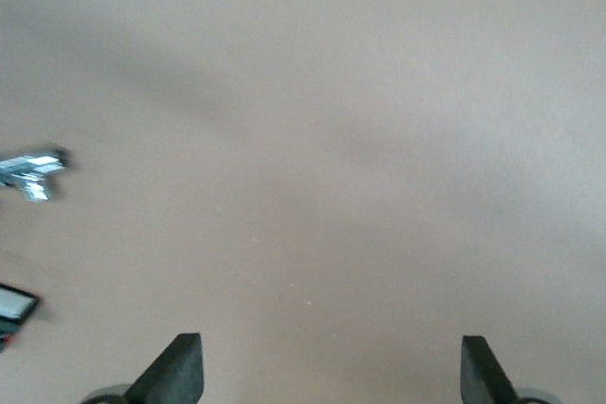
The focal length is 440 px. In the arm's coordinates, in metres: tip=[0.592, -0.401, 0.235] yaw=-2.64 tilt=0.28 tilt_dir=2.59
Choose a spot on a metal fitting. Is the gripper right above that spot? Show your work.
Metal fitting: at (30, 171)
Where the gripper would land: (308, 175)
Error right in the picture ≈ -0.214 m
Error up in the picture ≈ 0.023 m
Picture right, in the arm's axes = (cos(yaw), sin(yaw)) = (cos(-2.64), sin(-2.64)) = (-0.877, -0.481)
Picture up, in the arm's axes = (-sin(yaw), cos(yaw)) = (0.481, -0.877)
Move = error right × picture right + error up × picture up = -0.214 × (-0.877, -0.481) + 0.023 × (0.481, -0.877) = (0.199, 0.083) m
New position = tip + move = (0.592, -0.401) + (0.199, 0.083) = (0.791, -0.318) m
Distance to move = √(0.199² + 0.083²) = 0.216 m
Lined up (within 0.02 m)? 0.216 ≥ 0.02, so no
